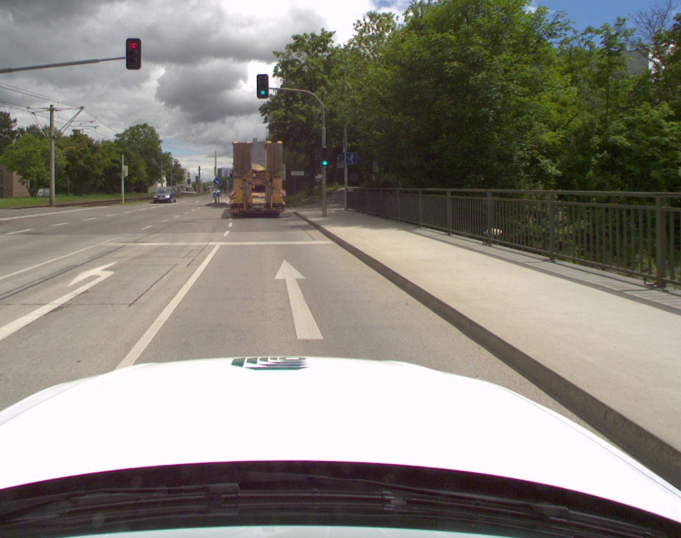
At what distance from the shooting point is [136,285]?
6943 mm

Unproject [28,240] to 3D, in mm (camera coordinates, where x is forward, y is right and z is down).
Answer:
(12151, -9155, -704)

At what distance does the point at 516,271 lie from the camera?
24.9 ft

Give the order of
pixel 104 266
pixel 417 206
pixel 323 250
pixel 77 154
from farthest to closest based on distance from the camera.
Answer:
pixel 77 154 → pixel 417 206 → pixel 323 250 → pixel 104 266

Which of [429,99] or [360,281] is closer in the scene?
[360,281]

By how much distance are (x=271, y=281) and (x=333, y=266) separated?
172cm

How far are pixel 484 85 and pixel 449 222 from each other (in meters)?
4.84

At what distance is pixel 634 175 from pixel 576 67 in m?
7.85

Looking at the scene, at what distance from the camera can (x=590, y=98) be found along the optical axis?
2457cm

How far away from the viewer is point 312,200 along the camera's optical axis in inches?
1314

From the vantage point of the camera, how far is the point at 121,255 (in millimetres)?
9874

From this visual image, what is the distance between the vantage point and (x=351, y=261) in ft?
30.5

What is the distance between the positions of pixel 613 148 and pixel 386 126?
10008 mm

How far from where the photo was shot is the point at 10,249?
10375 mm

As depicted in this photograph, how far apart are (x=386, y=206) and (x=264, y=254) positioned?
889cm

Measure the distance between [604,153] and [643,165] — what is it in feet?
11.2

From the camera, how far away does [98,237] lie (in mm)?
12956

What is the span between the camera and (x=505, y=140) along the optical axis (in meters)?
17.2

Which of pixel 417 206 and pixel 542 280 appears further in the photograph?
pixel 417 206

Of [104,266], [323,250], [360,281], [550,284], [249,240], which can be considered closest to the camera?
[550,284]

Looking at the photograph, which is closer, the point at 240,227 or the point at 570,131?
the point at 240,227

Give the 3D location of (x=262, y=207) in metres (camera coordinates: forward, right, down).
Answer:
(20.25, -3.58, -2.71)

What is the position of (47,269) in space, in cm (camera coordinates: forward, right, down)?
(802, -557, 8)
